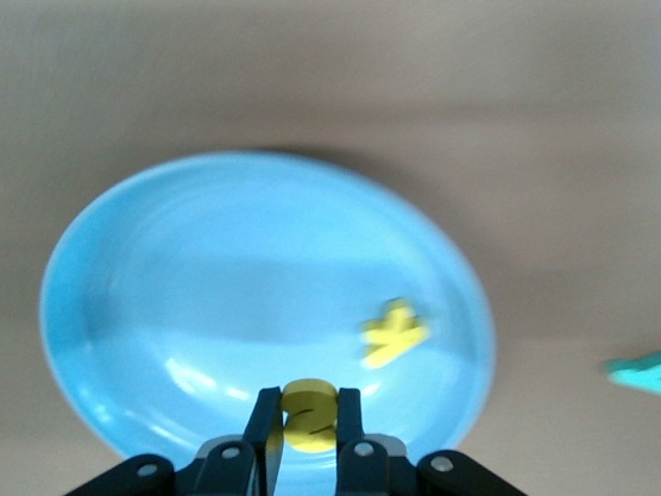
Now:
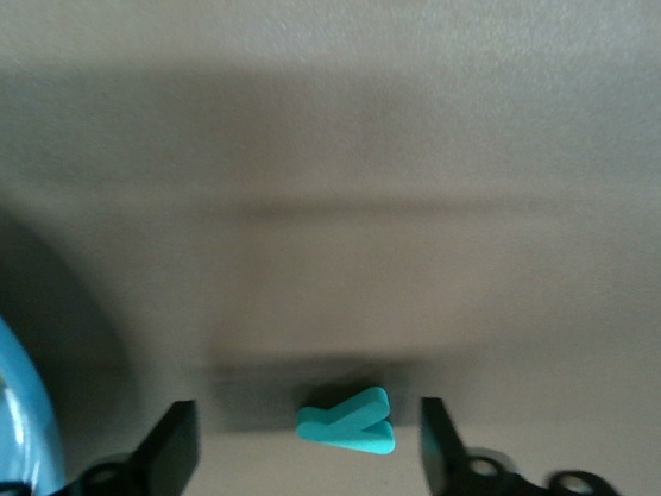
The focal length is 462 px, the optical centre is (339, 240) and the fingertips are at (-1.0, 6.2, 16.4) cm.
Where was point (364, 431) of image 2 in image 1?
out of view
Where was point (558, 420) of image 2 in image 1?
out of view
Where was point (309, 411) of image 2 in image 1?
[621, 362]
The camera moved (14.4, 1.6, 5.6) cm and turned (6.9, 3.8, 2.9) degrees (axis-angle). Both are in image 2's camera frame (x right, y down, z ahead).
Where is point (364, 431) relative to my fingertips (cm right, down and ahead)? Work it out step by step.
Match in image 1: out of view, so can't triangulate
Depth by eye ≈ 15.9 cm
Right of the camera = (x − centre x) × depth / focal length = (364 − 339) × 15.9 / 462 = 0.9 cm
Down from the camera = (y − centre y) × depth / focal length = (431 − 240) × 15.9 / 462 = 6.6 cm
Offset = (right, down, depth) − fingertips = (0.9, 6.6, 15.9) − (-1.0, 6.2, 16.4) = (1.9, 0.4, -0.5) cm
Would closing now pinch that exact spot? yes
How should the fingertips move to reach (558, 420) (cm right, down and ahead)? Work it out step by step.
Match in image 1: out of view, so can't triangulate
Depth by eye ≈ 16.8 cm
Right of the camera = (x − centre x) × depth / focal length = (558 − 339) × 16.8 / 462 = 8.0 cm
Down from the camera = (y − centre y) × depth / focal length = (420 − 240) × 16.8 / 462 = 6.5 cm
Offset = (right, down, depth) − fingertips = (8.0, 6.5, 16.8) − (-1.0, 6.2, 16.4) = (9.0, 0.3, 0.4) cm
Would closing now pinch that exact spot? no
